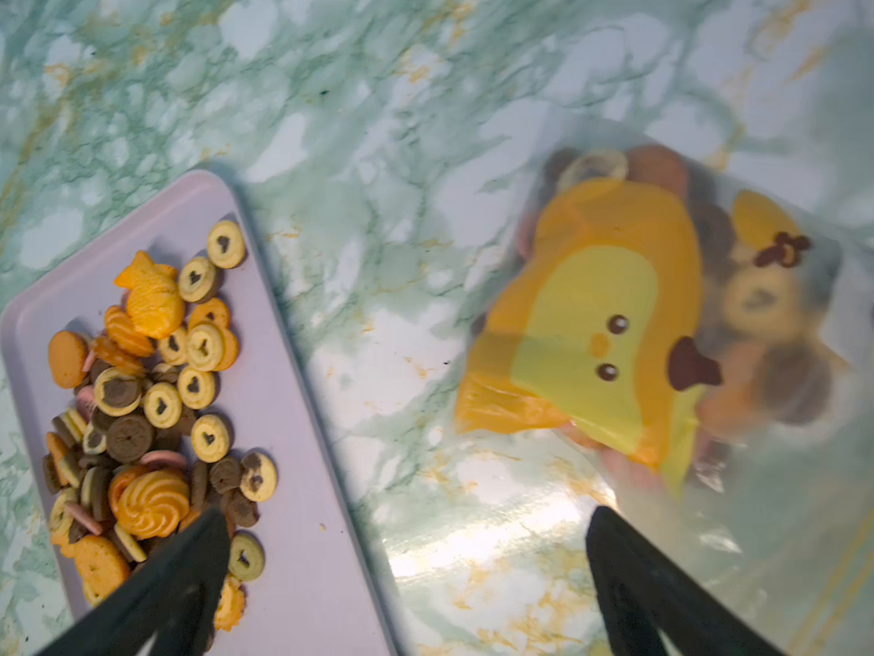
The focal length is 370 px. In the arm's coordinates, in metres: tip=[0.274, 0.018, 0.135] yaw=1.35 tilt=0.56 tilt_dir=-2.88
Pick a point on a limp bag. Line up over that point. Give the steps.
Limp bag: at (695, 331)
Spot straight below the gripper: (458, 416)
Error right in the image ≈ 0.093 m
Error up in the image ≈ 0.047 m
Image right, in the arm's axes = (cos(yaw), sin(yaw)) = (cos(1.35), sin(1.35)) = (0.219, 0.976)
Image up, in the arm's axes = (-sin(yaw), cos(yaw)) = (-0.976, 0.219)
Move = error right * image right + error up * image up = 0.093 * (0.219, 0.976) + 0.047 * (-0.976, 0.219) = (-0.026, 0.101) m
Goal = tip + move = (0.274, 0.018) + (-0.026, 0.101) = (0.248, 0.119) m
Distance to move = sqrt((-0.026)^2 + 0.101^2) = 0.104 m
Lined up before the move (within 0.02 m)? 0.104 >= 0.02, so no
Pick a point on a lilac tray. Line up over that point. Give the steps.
Lilac tray: at (312, 610)
Spot straight below the gripper: (458, 416)
Error right in the image ≈ -0.094 m
Error up in the image ≈ -0.126 m
Image right, in the arm's axes = (cos(yaw), sin(yaw)) = (cos(1.35), sin(1.35)) = (0.219, 0.976)
Image up, in the arm's axes = (-sin(yaw), cos(yaw)) = (-0.976, 0.219)
Move = error right * image right + error up * image up = -0.094 * (0.219, 0.976) + (-0.126) * (-0.976, 0.219) = (0.102, -0.119) m
Goal = tip + move = (0.274, 0.018) + (0.102, -0.119) = (0.376, -0.101) m
Distance to move = sqrt(0.102^2 + (-0.119)^2) = 0.157 m
Lined up before the move (within 0.02 m)? 0.157 >= 0.02, so no
